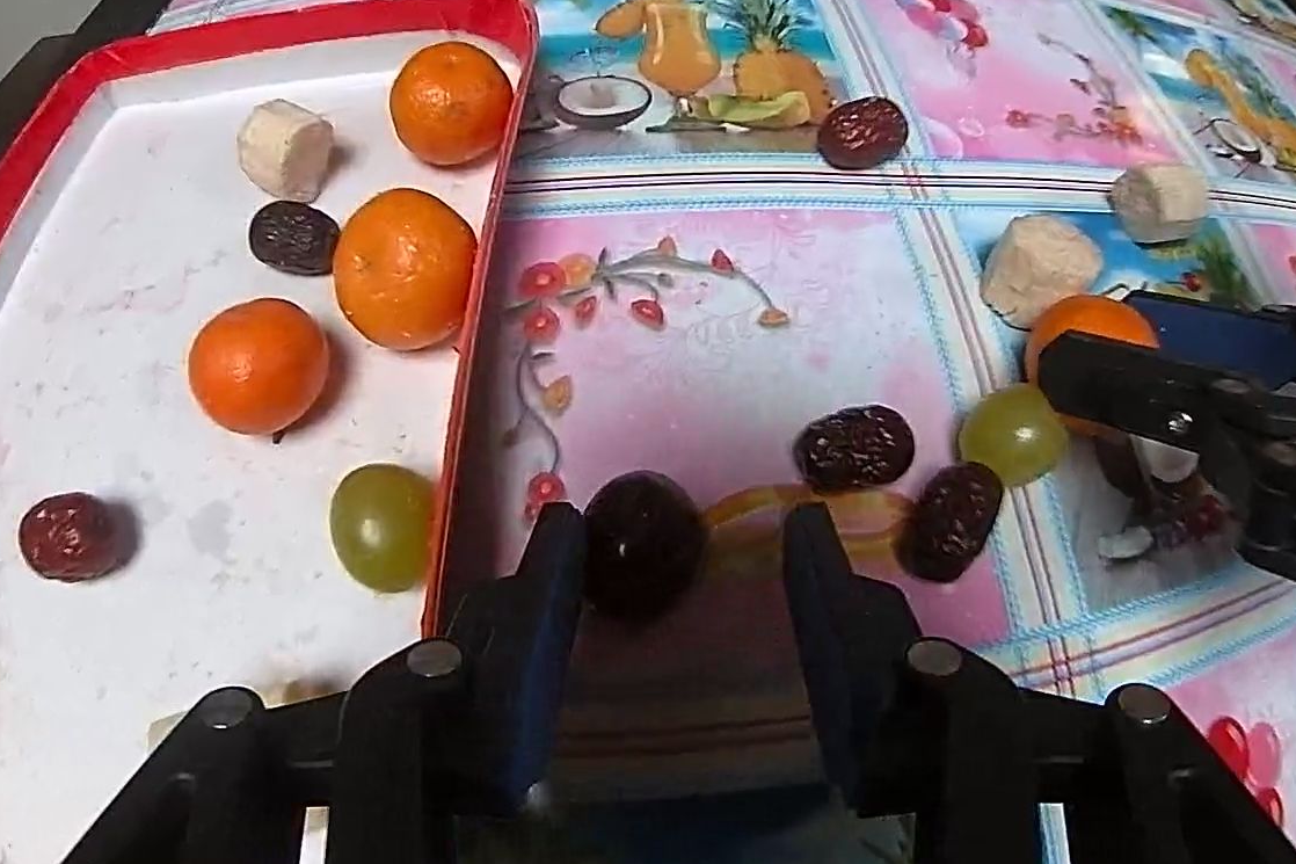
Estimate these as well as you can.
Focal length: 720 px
1. If a flashlight at the green grape at x=379, y=507 were aimed straight at the dark date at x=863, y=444, which way across the photo would its beam point, right or left?
right
2. If a bug swapped left and right in a detector, which object would it wrongly call the left one, the green grape at x=379, y=507 or the dark date?
the dark date
